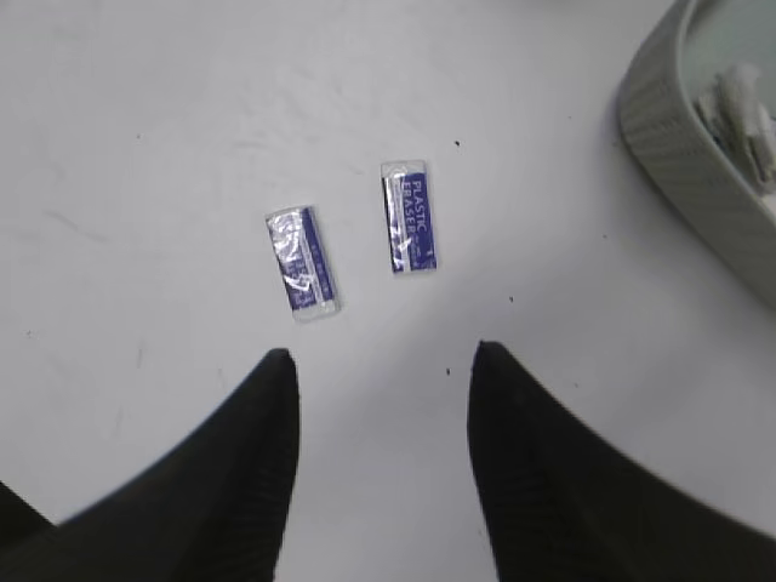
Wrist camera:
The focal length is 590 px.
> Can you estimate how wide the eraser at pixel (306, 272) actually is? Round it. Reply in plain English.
Probably around 2cm.
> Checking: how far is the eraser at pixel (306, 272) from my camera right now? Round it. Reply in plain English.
26cm from the camera.
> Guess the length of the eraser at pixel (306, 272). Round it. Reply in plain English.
It's about 5cm long.
